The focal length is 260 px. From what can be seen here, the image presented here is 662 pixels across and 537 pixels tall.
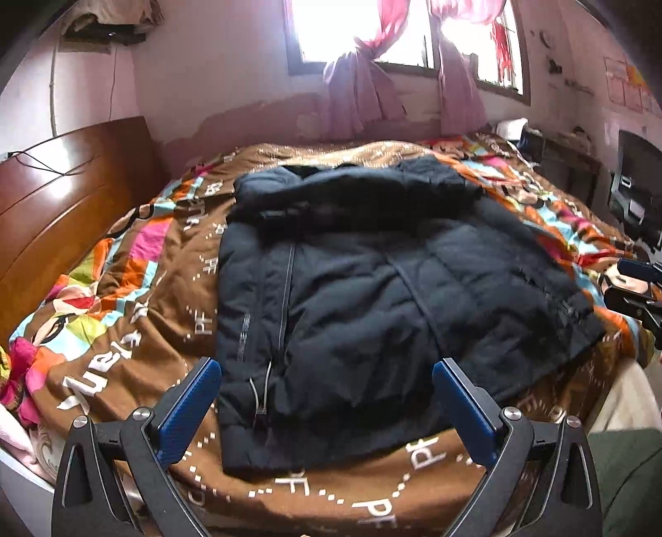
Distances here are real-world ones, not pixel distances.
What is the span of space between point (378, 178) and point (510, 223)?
0.807 feet

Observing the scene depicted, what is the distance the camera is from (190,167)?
1.22 metres

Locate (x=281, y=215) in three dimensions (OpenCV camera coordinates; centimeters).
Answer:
(-6.6, -10.5, 35.3)

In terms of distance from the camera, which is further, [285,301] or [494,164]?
[494,164]

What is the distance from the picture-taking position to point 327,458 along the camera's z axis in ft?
0.56

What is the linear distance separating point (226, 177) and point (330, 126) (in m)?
0.66

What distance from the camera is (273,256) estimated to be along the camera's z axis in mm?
326

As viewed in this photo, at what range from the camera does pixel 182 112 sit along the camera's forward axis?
1.00 meters

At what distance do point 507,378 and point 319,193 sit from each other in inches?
13.53

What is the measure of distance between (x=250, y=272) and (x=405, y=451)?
0.26m

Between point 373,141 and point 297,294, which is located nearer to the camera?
point 297,294

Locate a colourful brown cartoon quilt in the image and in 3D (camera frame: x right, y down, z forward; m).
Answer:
(136, 289), at (-0.405, 0.002, 0.435)

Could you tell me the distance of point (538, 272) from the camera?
0.28m

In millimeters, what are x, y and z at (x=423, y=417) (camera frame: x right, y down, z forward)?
(81, 109, 186)

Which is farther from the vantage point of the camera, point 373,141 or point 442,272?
point 373,141

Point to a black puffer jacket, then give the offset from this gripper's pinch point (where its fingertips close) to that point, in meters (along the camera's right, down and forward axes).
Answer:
(372, 280), offset (0.051, -0.043, 0.153)

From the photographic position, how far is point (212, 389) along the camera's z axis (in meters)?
0.10

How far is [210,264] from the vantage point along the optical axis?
36.0 cm

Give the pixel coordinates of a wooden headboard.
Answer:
[62,194]

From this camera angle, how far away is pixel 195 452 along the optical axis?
168 mm
